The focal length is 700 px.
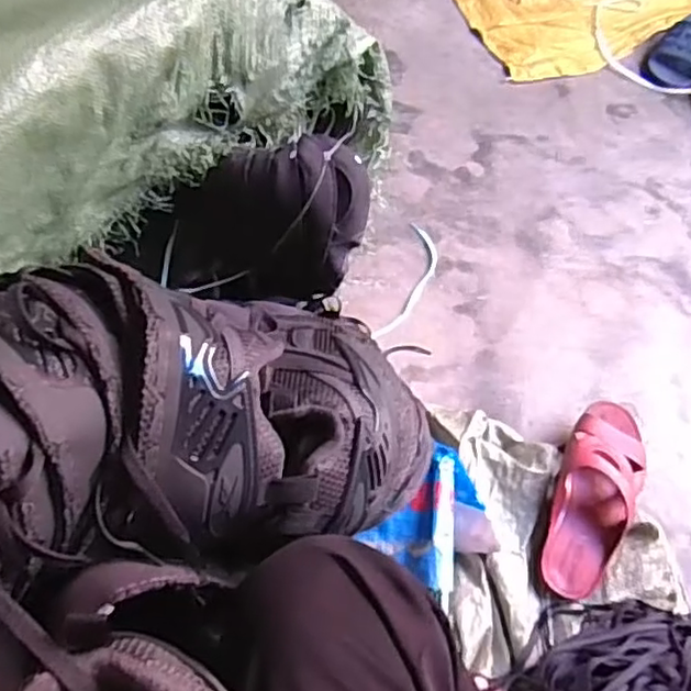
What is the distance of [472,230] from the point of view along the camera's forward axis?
1084mm

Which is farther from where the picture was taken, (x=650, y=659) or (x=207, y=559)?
(x=650, y=659)

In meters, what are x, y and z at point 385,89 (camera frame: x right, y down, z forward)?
(0.052, -0.337, 0.908)

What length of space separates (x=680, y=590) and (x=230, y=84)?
2.493ft

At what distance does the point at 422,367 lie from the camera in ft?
3.08

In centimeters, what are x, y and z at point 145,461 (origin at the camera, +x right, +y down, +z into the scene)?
(-10.0, 5.8, 35.4)

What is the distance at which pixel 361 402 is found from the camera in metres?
0.44

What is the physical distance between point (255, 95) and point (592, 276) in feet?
1.90

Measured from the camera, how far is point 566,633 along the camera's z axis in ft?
2.44

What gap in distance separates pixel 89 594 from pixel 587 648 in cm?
53.7

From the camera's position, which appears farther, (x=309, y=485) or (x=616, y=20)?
(x=616, y=20)

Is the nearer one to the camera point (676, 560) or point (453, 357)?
point (676, 560)

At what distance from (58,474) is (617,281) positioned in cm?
91.2

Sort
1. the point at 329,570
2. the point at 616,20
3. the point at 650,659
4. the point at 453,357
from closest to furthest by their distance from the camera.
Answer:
the point at 329,570, the point at 650,659, the point at 453,357, the point at 616,20

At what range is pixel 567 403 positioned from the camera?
36.46 inches

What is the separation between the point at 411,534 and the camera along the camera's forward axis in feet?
2.09

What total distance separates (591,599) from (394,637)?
0.50 m

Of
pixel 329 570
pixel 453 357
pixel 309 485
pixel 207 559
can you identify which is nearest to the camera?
pixel 329 570

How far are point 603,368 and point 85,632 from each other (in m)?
0.80

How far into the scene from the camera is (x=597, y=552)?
0.78 m

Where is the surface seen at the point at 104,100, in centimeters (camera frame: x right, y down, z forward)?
(-25.6, -26.1, 73.2)

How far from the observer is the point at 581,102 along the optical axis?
1.26 m

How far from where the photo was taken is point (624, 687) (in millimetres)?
681
